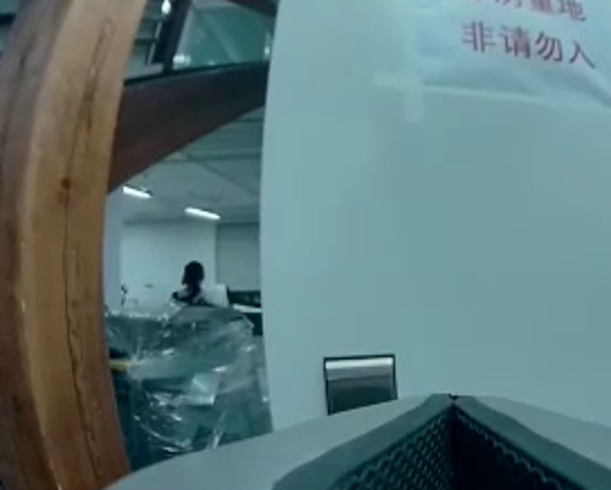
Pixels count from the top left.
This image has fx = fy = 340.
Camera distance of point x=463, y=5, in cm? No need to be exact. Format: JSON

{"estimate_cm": 31}

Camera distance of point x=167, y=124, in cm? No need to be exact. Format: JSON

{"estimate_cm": 90}

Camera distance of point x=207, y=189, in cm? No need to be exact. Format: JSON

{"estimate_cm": 397}

